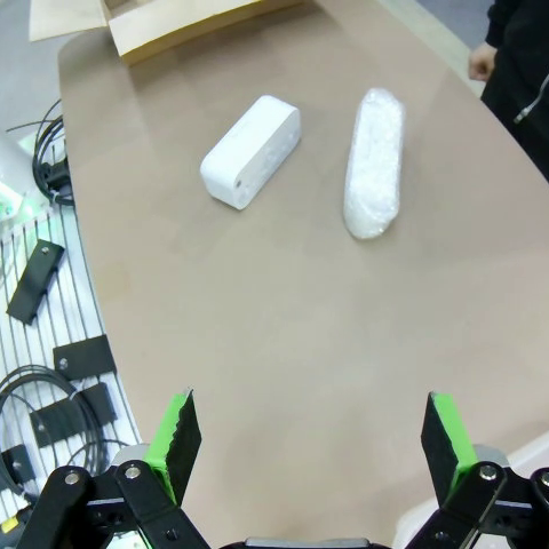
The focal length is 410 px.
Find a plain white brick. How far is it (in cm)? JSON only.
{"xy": [252, 151], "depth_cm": 43.7}
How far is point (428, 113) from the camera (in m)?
0.531
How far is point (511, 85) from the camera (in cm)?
57.0
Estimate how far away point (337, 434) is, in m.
0.397
